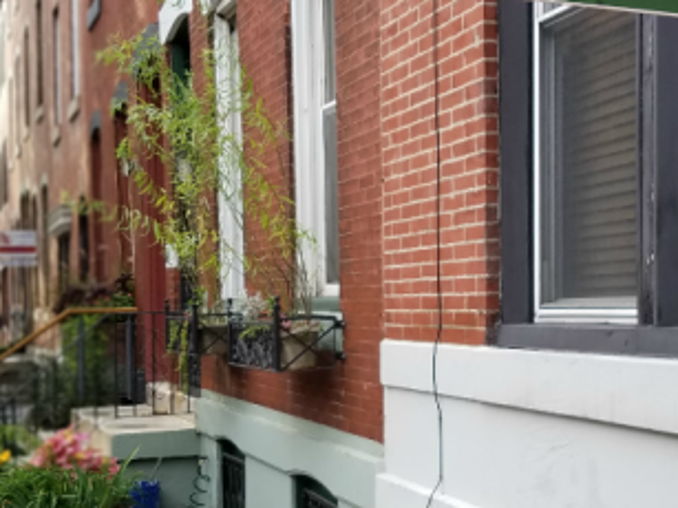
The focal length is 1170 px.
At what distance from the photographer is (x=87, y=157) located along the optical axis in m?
14.7

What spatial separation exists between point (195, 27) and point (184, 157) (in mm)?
2032

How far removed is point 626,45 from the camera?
150 inches

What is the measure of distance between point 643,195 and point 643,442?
754mm

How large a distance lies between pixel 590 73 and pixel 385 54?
4.62ft

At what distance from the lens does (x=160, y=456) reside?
8.81 metres

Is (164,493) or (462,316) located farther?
(164,493)

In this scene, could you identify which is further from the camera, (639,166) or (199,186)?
(199,186)

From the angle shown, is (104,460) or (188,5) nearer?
(104,460)

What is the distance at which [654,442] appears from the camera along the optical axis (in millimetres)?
3378

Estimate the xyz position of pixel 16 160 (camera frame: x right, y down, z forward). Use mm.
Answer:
(-6922, -2015, 26308)

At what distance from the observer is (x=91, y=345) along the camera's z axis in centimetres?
1130

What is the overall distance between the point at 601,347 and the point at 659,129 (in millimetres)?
746

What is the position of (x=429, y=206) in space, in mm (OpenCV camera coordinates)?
(377, -197, 4837)

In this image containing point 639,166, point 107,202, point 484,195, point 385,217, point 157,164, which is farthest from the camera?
point 107,202

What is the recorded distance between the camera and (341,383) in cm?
589

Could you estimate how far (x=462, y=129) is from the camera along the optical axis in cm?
460

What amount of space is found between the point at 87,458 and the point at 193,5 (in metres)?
3.59

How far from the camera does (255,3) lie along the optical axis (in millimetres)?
7473

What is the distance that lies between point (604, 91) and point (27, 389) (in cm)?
960

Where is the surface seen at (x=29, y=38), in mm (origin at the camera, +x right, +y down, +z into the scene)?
(-5292, -3708, 21041)

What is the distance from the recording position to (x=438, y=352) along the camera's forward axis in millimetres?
4673

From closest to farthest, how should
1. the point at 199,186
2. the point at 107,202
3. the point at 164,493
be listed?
the point at 199,186 → the point at 164,493 → the point at 107,202
